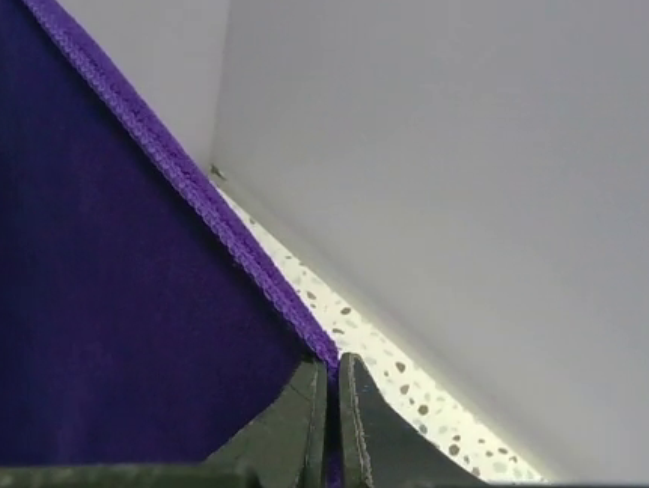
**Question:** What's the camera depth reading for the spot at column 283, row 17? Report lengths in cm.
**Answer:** 91.1 cm

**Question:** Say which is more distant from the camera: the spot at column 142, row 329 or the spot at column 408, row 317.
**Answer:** the spot at column 408, row 317

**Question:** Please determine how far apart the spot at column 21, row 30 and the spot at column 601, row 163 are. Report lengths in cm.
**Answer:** 57.2 cm

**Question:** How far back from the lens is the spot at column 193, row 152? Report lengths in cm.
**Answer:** 113.9 cm

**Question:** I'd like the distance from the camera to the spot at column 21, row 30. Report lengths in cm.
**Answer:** 22.9 cm

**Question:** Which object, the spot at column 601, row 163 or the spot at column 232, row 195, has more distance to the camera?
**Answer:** the spot at column 232, row 195

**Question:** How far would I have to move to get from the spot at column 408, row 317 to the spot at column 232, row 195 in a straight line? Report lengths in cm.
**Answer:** 41.8 cm

